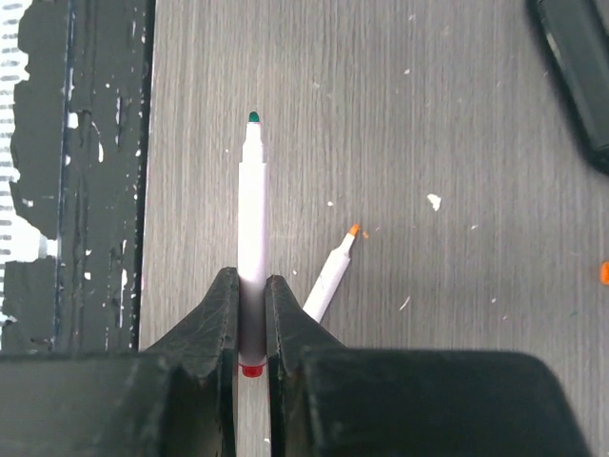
The spot at pixel x=251, y=218 lies at a distance from the white pen at x=252, y=209 of about 0.1in.
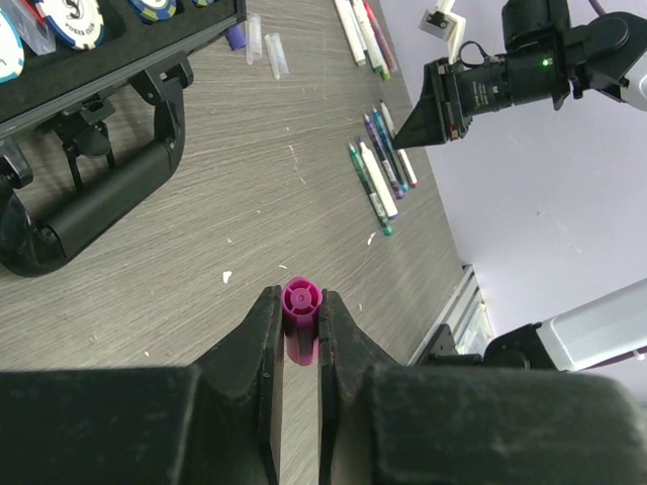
The spot at pixel x=291, y=80 lies at a distance from the magenta pen cap at x=301, y=304 of about 14.3in.
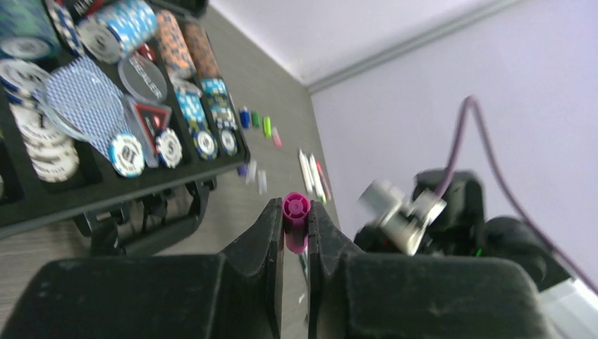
The magenta pen cap at x=295, y=220 lies at a distance from the spot at pixel x=581, y=82 of about 33.5in.
